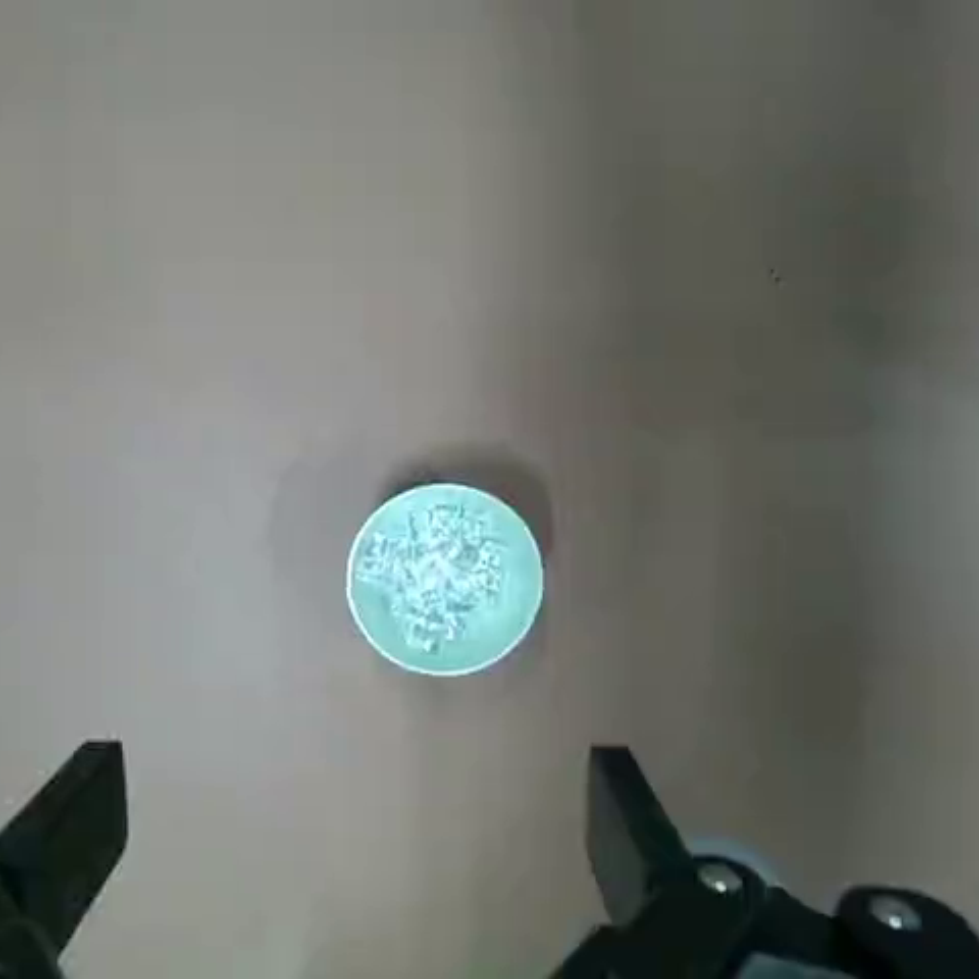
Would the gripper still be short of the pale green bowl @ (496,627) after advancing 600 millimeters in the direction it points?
no

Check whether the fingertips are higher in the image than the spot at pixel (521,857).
yes

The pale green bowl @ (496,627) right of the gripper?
yes

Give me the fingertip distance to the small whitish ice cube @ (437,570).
about 419 millimeters

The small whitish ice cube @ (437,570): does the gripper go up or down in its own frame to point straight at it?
down

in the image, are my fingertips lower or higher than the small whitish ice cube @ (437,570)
lower

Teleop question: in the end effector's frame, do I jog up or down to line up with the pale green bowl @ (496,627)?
down

